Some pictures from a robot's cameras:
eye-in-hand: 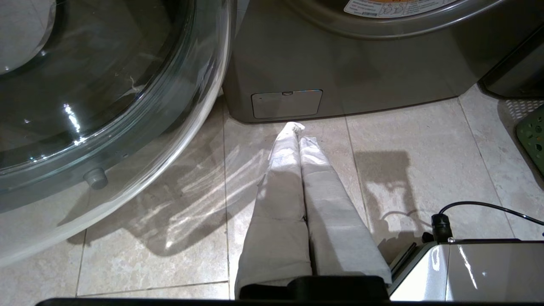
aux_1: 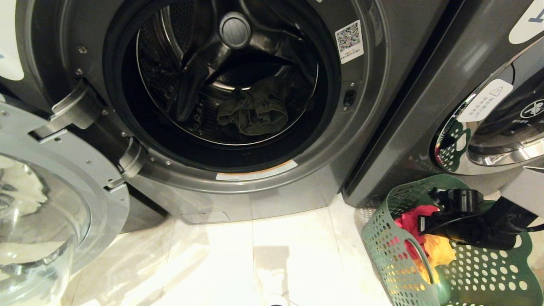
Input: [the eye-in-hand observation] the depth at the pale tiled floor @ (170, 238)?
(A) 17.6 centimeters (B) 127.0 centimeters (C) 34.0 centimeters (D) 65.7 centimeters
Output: D
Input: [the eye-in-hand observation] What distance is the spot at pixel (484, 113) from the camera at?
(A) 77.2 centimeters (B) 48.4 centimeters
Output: A
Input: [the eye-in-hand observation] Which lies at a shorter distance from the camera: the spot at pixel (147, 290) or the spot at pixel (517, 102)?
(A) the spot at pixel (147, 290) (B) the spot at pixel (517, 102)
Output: A
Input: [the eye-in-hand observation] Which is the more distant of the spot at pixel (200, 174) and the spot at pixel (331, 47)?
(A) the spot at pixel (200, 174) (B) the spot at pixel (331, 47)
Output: A
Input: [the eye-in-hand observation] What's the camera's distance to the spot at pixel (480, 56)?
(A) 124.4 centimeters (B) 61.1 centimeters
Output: B
